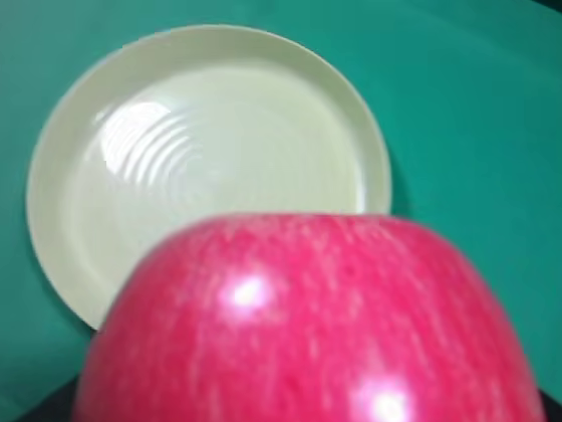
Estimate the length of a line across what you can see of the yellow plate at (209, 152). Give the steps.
Physical size ≈ 18.5 cm
Edge pixels: (26, 220), (356, 90)
Apparent size = √((356 − 26)² + (220 − 90)²) = 355 px
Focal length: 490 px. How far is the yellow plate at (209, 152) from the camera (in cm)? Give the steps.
Depth = focal length × physical size ÷ apparent size = 490 × 18.5 ÷ 355 = 25.5 cm
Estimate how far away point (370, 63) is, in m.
0.297
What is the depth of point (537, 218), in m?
0.261
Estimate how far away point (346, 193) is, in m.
0.260
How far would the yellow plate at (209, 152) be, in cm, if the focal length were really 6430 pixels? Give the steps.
Depth = focal length × physical size ÷ apparent size = 6430 × 18.5 ÷ 355 = 335.1 cm
